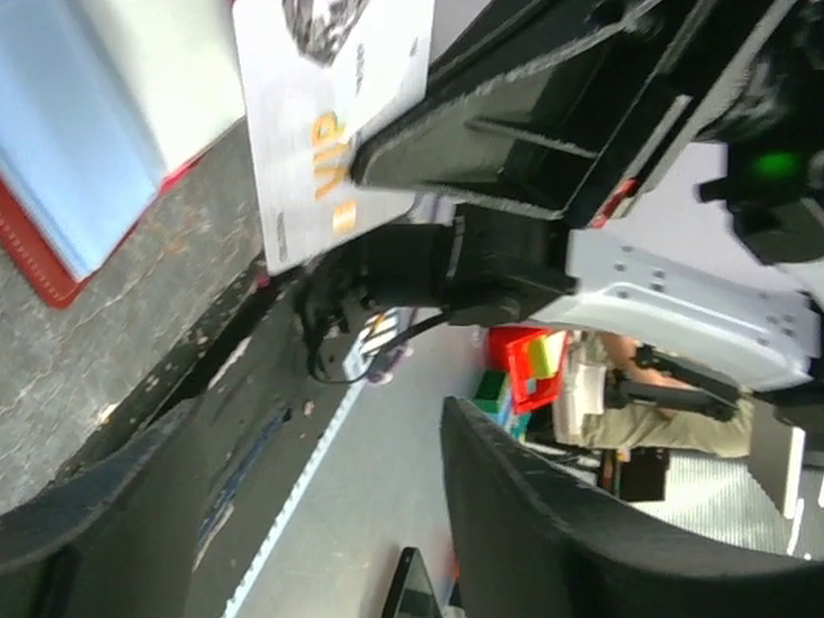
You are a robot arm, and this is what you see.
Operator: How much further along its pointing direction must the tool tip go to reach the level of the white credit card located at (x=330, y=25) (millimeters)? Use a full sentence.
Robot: In the pointing direction, the distance still to close between the jaws and the white credit card located at (x=330, y=25) is 72 mm.
